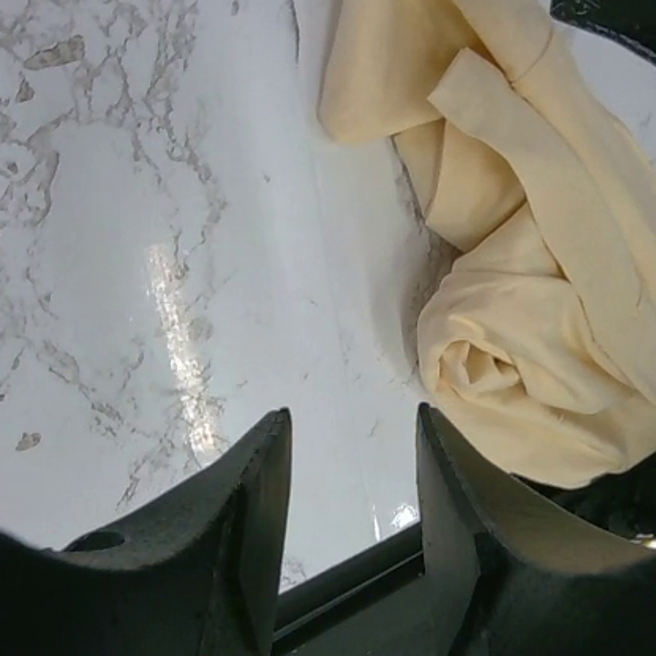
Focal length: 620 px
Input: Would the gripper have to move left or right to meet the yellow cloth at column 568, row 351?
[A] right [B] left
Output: A
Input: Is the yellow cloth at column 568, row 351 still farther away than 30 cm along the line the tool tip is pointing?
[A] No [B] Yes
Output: A
